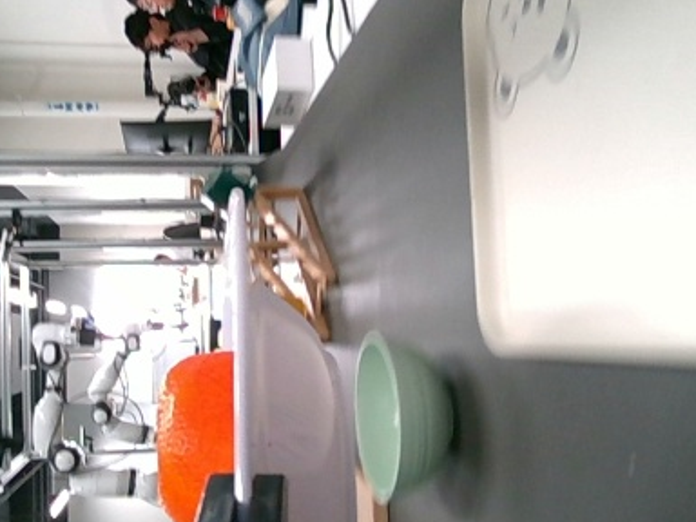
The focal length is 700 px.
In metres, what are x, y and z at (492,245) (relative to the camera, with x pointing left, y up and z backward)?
(-0.096, 0.010, -0.484)

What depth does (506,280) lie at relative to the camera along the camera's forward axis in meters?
0.463

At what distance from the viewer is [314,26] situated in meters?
1.149

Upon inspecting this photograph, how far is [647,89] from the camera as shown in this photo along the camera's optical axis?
0.330 m

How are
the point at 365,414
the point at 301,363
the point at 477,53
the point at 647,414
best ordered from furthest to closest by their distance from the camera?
the point at 365,414
the point at 477,53
the point at 647,414
the point at 301,363

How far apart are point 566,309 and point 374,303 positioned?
398 millimetres

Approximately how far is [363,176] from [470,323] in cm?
34.0

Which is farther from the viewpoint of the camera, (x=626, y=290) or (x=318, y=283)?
(x=318, y=283)

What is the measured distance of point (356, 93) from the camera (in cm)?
85.7

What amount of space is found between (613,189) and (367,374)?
0.342 metres

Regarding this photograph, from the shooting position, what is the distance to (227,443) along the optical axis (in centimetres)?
20.4

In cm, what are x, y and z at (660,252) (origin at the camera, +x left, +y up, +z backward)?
(-13.6, 0.3, -32.0)

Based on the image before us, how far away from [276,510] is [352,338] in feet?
2.460

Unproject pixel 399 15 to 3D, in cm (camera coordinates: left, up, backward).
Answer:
(-4.9, 23.7, -69.0)

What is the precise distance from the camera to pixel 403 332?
689mm

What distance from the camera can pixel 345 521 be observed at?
195mm

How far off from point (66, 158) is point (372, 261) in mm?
897

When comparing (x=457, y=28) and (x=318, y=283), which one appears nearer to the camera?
(x=457, y=28)

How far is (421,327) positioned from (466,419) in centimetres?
11.8

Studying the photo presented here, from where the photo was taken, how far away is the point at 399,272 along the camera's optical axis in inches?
27.31

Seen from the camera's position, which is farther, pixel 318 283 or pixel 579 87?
pixel 318 283

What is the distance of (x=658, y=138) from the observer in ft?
1.058

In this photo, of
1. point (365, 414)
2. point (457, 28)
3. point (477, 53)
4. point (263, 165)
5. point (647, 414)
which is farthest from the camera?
point (263, 165)
